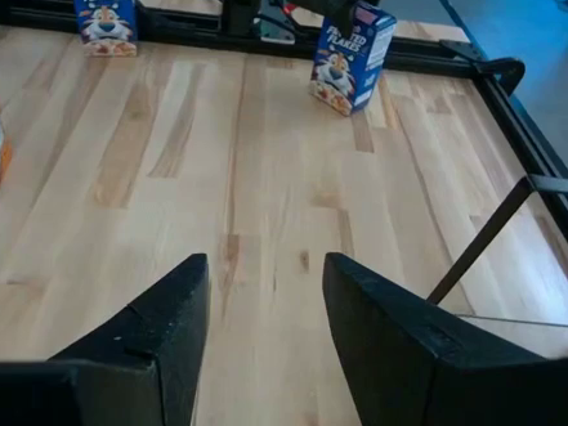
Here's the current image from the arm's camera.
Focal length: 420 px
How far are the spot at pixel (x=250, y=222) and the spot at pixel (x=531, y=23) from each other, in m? 3.758 meters
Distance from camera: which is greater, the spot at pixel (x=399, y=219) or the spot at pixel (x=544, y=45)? The spot at pixel (x=544, y=45)
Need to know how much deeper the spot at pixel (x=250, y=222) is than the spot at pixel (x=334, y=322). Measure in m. 0.309 meters
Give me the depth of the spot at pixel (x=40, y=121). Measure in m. 0.451 meters
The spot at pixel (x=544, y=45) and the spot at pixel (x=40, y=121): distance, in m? 3.508 meters
